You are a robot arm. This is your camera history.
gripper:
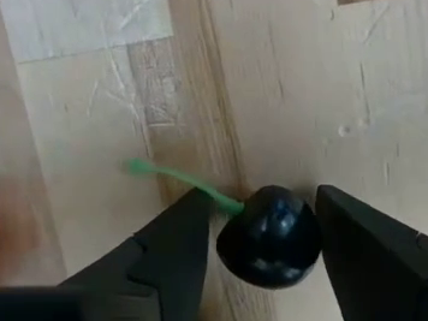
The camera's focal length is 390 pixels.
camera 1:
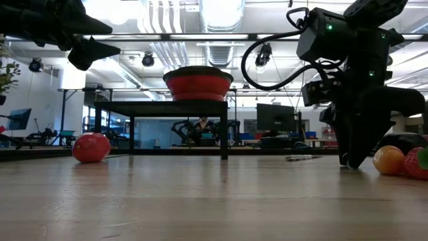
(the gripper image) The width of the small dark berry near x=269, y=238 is 2 cm.
